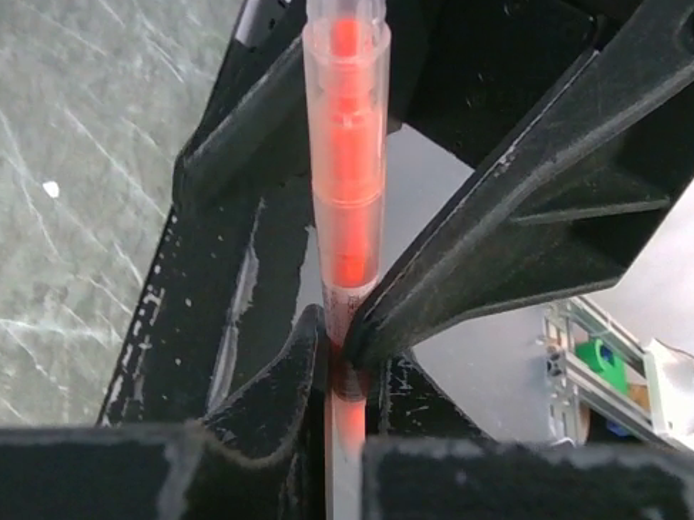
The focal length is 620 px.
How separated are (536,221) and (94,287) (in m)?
0.326

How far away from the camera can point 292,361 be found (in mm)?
107

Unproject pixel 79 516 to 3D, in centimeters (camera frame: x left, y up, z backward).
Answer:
(1.4, -1.3, -3.3)

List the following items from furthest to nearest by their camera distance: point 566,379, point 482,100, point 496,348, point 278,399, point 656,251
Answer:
point 656,251 > point 566,379 > point 496,348 > point 482,100 > point 278,399

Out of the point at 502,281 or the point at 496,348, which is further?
the point at 496,348

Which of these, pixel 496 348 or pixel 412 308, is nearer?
pixel 412 308

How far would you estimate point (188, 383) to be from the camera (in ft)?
1.311

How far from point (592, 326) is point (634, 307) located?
117.2 centimetres

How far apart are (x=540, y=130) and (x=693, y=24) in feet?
0.101

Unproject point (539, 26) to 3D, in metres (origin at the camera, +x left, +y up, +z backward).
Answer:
(-0.046, 0.056, -0.143)

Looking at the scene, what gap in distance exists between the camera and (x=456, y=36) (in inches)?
6.16

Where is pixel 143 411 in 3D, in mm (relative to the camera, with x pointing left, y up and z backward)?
(120, -90, -374)

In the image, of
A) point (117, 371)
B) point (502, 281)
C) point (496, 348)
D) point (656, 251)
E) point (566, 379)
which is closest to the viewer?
point (502, 281)

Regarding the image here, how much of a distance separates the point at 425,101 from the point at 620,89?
7.7 centimetres

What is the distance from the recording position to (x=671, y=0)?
0.098 metres

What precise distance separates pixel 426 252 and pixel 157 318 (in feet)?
1.080

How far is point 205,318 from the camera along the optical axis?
42.4 cm

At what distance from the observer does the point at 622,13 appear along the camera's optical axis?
0.131 metres

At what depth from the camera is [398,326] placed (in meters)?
0.104

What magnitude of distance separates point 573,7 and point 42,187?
0.333 metres

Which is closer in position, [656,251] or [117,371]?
[117,371]

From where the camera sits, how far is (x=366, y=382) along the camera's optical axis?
0.097m

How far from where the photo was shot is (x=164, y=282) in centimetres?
41.2
